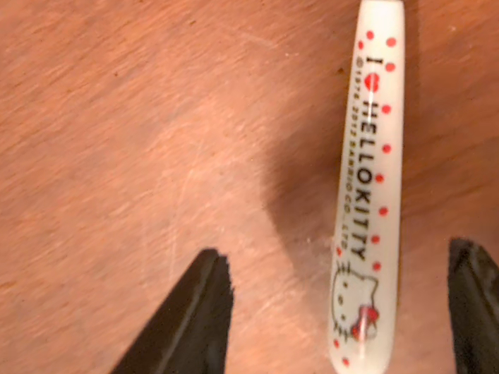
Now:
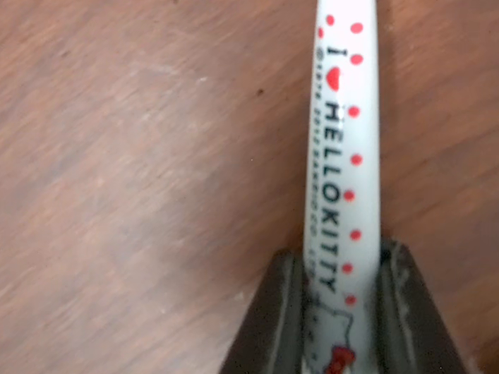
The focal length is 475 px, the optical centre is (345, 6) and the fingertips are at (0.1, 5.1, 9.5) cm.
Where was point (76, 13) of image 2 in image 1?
out of view
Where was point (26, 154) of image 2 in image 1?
[152, 99]
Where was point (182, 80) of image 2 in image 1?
[279, 53]
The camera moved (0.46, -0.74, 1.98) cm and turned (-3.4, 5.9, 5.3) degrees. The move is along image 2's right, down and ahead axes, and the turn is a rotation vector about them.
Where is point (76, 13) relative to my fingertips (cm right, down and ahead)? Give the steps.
Same point in image 1: out of view, so can't triangulate
Depth ≈ 8.8 cm
Right of the camera = (x − centre x) × depth / focal length = (76 − 345) × 8.8 / 475 = -5.0 cm
Down from the camera = (y − centre y) × depth / focal length = (13 − 6) × 8.8 / 475 = 0.1 cm
From the fingertips = (right, down, depth) − fingertips = (-5.0, 0.1, 8.8) − (0.1, 5.1, 9.5) = (-5.1, -5.0, -0.7) cm
Between the fingers? no
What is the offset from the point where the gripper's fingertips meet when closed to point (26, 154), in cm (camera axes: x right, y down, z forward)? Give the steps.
Same point in image 1: (152, 99)
Lens distortion: small
Without the rotation = (152, 99) rotated by (3.4, -5.9, -5.3) degrees = (104, 94)
Shift in x = 104 − 26 = 78 px
Pixels from centre = 104 − 345 = -241 px
Depth = (focal length × move right − pixels from centre × move ahead) / shift = (475 × 0.46 − (-241) × 1.98) / 78 = (218.5 − (-477.18)) / 78 = 695.68 / 78 = 8.9 cm
Right of the camera ≈ -6.0 cm
Down from the camera ≈ 2.6 cm
From the fingertips = (right, down, depth) − fingertips = (-6.0, 2.6, 8.9) − (0.1, 5.1, 9.5) = (-6.1, -2.5, -0.6) cm
Between the fingers? no
